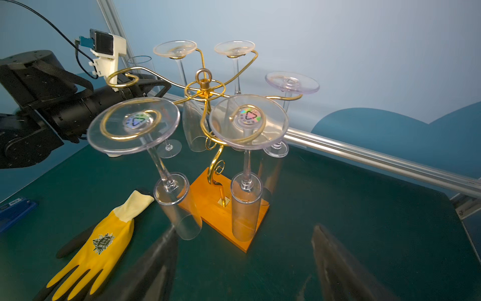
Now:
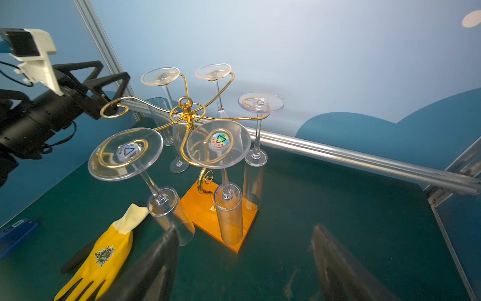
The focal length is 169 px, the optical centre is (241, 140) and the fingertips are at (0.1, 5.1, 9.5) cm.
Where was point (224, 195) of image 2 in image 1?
[243, 185]
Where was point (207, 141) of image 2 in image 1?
[234, 117]
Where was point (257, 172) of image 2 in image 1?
[273, 165]
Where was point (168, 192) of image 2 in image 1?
[179, 178]
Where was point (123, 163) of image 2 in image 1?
[130, 135]
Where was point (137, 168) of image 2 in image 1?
[145, 142]
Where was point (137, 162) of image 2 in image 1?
[146, 136]
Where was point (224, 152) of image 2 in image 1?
[255, 130]
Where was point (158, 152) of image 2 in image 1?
[173, 126]
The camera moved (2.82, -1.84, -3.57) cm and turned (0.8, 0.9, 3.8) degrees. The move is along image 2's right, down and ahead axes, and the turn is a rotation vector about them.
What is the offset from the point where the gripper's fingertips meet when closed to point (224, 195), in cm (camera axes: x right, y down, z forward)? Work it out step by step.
In image 1: (243, 185)
Lens distortion: small
Corrected for the turn = (243, 185) rotated by (-0.8, -0.9, -3.8) degrees = (243, 187)
Shift in x = 243 - 224 = 19 px
Pixels from centre = 243 - 241 = 2 px
Depth = (focal length × move right - pixels from centre × move ahead) / shift = (169 × 2.82 - 2 × (-3.57)) / 19 = (476.58 - (-7.14)) / 19 = 483.72 / 19 = 25.5 cm
Right of the camera ≈ -2.6 cm
Down from the camera ≈ 7.7 cm
Offset = (right, down, depth) - fingertips = (-2.6, 7.7, 25.5) - (0.1, 5.1, 9.5) = (-2.7, 2.6, 16.0) cm
Is that point where the fingertips would close? no
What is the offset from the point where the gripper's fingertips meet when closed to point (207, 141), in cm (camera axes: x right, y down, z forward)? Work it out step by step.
In image 1: (234, 117)
Lens distortion: small
Corrected for the turn = (234, 117) rotated by (-0.8, -0.9, -3.8) degrees = (230, 120)
Shift in x = 230 - 207 = 23 px
Pixels from centre = 230 - 241 = -11 px
Depth = (focal length × move right - pixels from centre × move ahead) / shift = (169 × 2.82 - (-11) × (-3.57)) / 23 = (476.58 - 39.27) / 23 = 437.31 / 23 = 19.0 cm
Right of the camera = (x - centre x) × depth / focal length = (207 - 241) × 19.0 / 169 = -3.8 cm
Down from the camera = (y - centre y) × depth / focal length = (141 - 140) × 19.0 / 169 = 0.1 cm
Offset = (right, down, depth) - fingertips = (-3.8, 0.1, 19.0) - (0.1, 5.1, 9.5) = (-3.9, -5.0, 9.5) cm
Is that point where the fingertips would close? no
